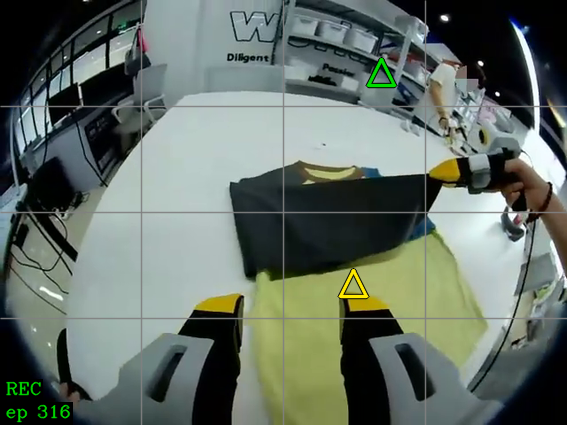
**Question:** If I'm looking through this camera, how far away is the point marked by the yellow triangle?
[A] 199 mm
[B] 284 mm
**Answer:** [A]

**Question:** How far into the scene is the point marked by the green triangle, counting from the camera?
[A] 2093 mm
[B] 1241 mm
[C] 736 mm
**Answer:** [A]

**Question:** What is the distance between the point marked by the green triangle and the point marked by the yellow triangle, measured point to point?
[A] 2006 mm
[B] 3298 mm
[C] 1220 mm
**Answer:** [B]

